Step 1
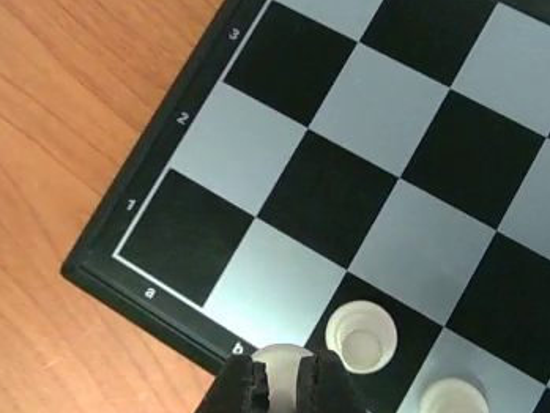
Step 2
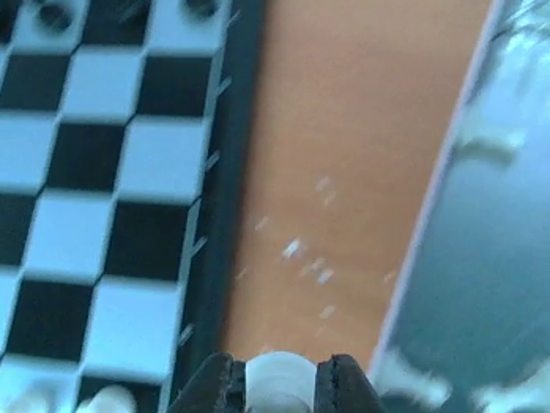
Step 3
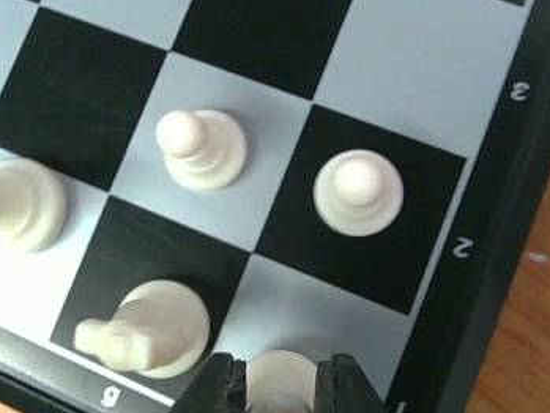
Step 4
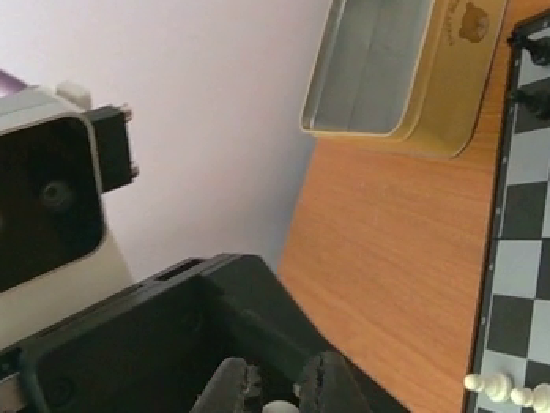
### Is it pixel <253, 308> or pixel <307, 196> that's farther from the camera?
pixel <307, 196>

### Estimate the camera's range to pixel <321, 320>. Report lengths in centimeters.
57.1

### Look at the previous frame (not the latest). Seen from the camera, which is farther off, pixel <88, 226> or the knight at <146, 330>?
pixel <88, 226>

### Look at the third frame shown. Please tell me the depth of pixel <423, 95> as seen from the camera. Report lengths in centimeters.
11.8

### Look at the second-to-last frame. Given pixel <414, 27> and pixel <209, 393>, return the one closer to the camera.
pixel <209, 393>

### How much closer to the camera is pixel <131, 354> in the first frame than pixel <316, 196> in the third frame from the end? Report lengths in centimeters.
3.8

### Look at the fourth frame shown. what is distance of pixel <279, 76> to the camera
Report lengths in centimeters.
69.0

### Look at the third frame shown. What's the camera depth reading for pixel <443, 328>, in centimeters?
11.4

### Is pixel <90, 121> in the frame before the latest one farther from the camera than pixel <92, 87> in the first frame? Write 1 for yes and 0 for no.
0

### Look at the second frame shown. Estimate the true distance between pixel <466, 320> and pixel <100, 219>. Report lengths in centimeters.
13.9

